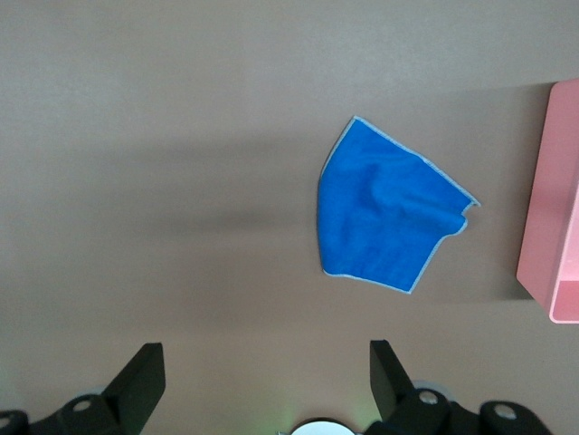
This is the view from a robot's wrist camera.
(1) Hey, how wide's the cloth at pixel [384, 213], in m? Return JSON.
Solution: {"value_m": 0.218}
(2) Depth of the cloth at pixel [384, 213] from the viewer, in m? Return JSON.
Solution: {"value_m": 0.526}
